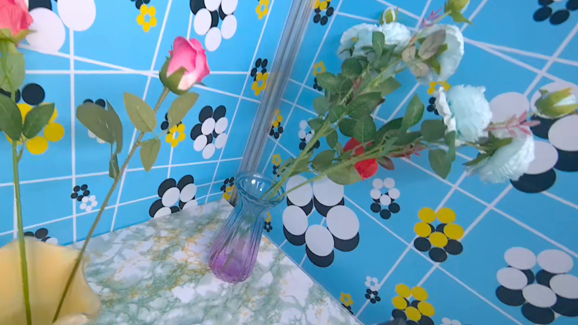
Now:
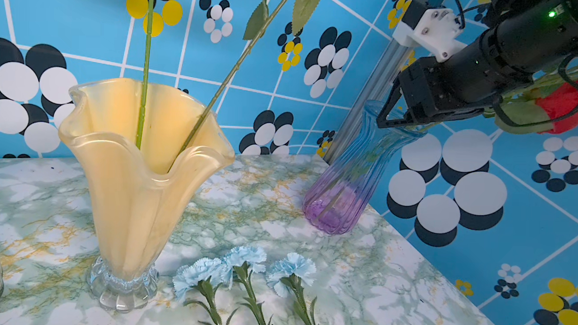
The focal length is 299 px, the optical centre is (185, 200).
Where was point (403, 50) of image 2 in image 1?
[272, 108]
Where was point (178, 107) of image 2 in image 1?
[55, 256]
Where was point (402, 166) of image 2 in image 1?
[289, 203]
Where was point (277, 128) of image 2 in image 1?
[180, 189]
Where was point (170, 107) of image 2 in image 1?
[48, 257]
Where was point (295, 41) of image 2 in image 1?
[177, 123]
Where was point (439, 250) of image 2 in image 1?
[325, 269]
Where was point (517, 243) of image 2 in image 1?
[372, 260]
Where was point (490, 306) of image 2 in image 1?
[364, 311]
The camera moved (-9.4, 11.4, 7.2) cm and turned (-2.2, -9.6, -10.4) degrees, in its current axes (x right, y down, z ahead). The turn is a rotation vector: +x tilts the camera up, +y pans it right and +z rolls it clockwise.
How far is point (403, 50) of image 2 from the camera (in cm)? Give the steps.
Match in image 1: (272, 108)
Lens distortion: small, but non-square pixels can throw off triangulation
Depth by eye ≈ 67.1 cm
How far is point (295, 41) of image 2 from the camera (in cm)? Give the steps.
Match in image 1: (177, 123)
Lens distortion: small, but non-square pixels can throw off triangulation
Depth by eye ≈ 58.9 cm
